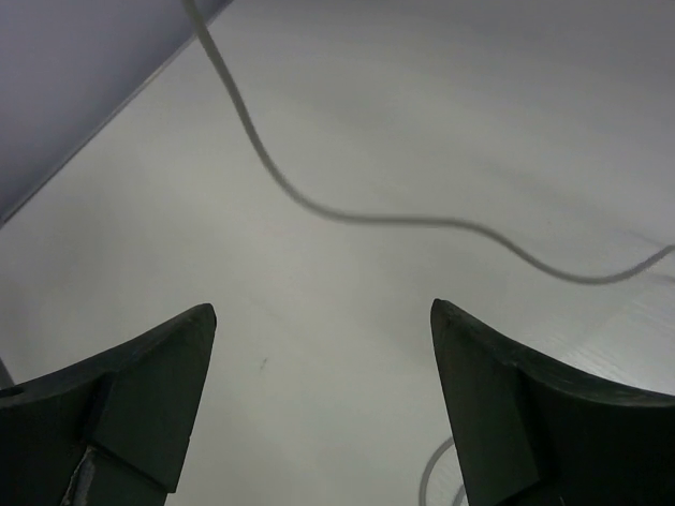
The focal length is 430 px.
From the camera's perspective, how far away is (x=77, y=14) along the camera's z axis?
1.838 feet

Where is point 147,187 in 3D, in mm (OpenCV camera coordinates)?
(-225, -78, 499)

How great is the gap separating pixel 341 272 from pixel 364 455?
147 mm

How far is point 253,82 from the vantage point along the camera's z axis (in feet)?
1.731

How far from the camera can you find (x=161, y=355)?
0.343 ft

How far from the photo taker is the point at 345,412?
1.052ft

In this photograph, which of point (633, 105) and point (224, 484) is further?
point (633, 105)

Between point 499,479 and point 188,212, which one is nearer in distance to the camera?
point 499,479

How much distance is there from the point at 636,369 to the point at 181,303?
37.5cm

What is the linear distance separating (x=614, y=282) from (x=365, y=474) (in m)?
0.226

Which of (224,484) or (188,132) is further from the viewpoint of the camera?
(188,132)

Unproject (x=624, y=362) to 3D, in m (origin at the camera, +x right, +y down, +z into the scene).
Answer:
(0.192, 0.074, 0.281)

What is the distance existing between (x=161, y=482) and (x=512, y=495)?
81mm

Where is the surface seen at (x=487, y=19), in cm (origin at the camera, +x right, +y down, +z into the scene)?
(16.3, -25.3, 45.9)

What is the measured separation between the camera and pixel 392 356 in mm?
329

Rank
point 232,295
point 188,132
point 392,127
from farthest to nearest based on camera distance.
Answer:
1. point 188,132
2. point 392,127
3. point 232,295

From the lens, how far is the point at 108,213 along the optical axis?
1.640ft

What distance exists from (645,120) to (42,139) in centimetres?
73.0

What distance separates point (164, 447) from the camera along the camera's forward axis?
0.347 feet

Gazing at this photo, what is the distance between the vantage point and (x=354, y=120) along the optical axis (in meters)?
0.449

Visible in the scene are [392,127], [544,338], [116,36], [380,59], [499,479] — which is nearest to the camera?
[499,479]

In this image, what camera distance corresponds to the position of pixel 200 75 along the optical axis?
0.568m

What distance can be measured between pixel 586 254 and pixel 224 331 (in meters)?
0.306
